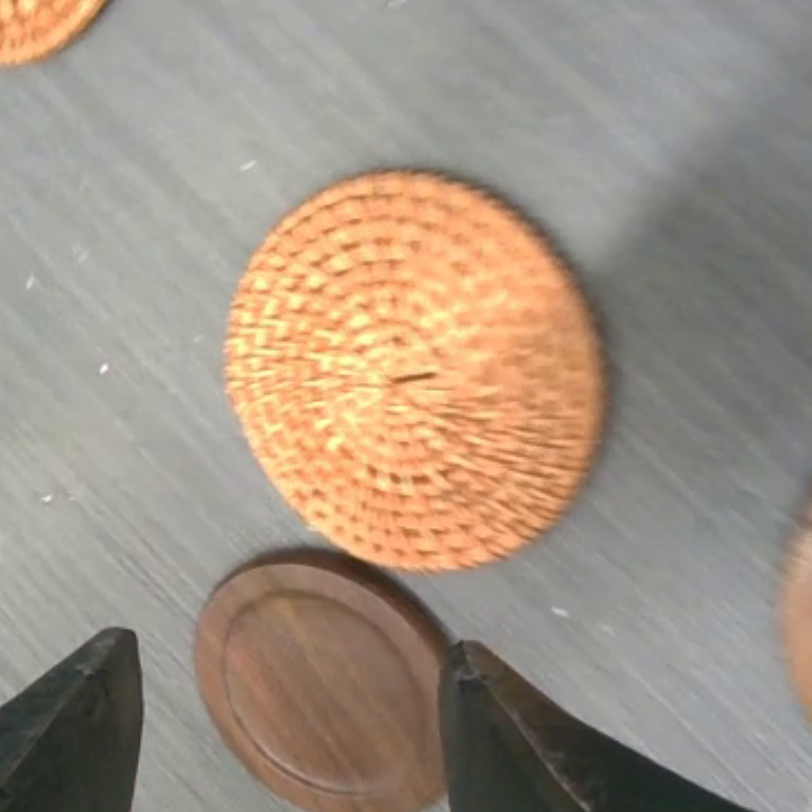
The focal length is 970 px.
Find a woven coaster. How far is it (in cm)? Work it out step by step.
Position in the image: (413, 346)
Edge pixels: (305, 203), (530, 541)
Span in pixels = √((530 − 305)² + (541 − 203)²) = 406 px
Real span ≈ 10.0 cm
Depth = focal length × real span ÷ span in pixels = 970 × 10.0 ÷ 406 = 23.9 cm
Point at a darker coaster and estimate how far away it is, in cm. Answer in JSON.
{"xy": [322, 648], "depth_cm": 28.3}
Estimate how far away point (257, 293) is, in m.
0.251
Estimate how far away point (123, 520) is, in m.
0.310
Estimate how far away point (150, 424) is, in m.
0.289
